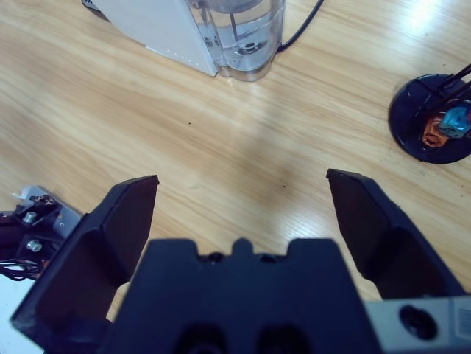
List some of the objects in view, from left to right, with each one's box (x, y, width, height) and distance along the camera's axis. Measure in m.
- white coffee machine: [93, 0, 192, 81], 0.227 m
- black round holder: [389, 65, 82, 99], 0.260 m

